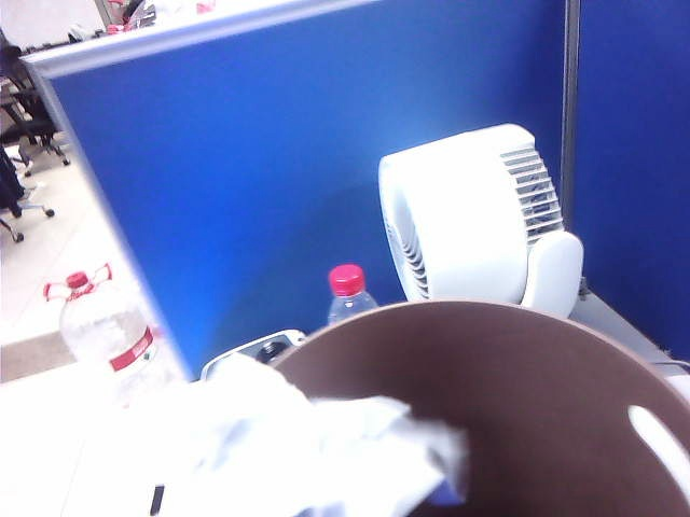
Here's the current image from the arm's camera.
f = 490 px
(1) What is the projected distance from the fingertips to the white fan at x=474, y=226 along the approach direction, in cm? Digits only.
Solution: 33.3
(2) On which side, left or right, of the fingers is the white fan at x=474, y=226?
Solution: right
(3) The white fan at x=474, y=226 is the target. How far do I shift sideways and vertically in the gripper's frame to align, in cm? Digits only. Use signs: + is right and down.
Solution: [11.4, 12.7]
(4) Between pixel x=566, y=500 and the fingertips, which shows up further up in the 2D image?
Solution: the fingertips
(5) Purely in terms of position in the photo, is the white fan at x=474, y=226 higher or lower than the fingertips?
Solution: higher
